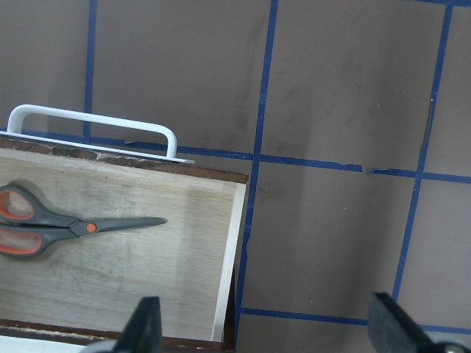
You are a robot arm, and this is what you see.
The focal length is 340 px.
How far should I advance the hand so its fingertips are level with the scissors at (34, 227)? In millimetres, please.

To be level with the scissors at (34, 227), the gripper must still advance 199mm.

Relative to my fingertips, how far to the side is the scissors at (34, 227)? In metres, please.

The horizontal offset in the image from the tool tip to the scissors at (34, 227) is 0.226m left.

